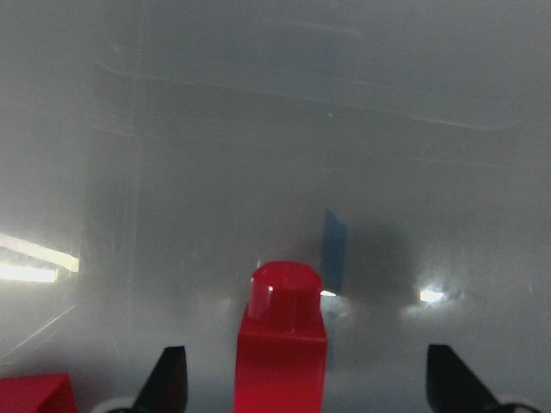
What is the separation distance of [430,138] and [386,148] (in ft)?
0.061

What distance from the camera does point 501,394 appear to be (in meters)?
0.177

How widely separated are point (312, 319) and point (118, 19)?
0.139 m

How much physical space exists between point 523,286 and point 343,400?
0.306 feet

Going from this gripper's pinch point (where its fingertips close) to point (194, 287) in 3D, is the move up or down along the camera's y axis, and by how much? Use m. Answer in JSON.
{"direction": "up", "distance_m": 0.023}

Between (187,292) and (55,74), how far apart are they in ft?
0.345

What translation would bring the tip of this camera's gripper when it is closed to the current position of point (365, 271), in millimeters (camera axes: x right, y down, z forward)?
(25, -30, 10)

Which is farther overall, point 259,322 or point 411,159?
point 411,159

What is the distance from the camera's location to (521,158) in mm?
164

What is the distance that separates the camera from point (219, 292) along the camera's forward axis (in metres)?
0.173

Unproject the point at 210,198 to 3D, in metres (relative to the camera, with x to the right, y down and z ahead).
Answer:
(-0.029, -0.003, 0.168)

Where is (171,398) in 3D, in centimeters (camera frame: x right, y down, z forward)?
(-3.4, 6.1, 12.7)

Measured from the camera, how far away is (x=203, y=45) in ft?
0.524

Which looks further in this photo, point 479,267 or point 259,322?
point 479,267

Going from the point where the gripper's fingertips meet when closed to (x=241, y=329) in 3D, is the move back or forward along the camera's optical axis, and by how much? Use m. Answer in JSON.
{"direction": "back", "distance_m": 0.020}

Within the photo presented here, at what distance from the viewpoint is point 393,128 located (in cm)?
16.3

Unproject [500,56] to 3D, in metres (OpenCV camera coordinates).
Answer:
(0.088, -0.060, 0.158)

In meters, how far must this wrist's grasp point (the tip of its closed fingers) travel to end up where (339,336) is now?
0.021

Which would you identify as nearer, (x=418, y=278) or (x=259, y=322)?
(x=259, y=322)

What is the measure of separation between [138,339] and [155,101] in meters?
0.103

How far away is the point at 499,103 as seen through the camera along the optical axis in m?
0.161

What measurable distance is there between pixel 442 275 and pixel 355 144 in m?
0.068

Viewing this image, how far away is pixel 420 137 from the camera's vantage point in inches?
6.42

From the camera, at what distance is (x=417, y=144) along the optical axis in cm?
16.3

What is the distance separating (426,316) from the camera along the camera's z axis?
6.81 inches
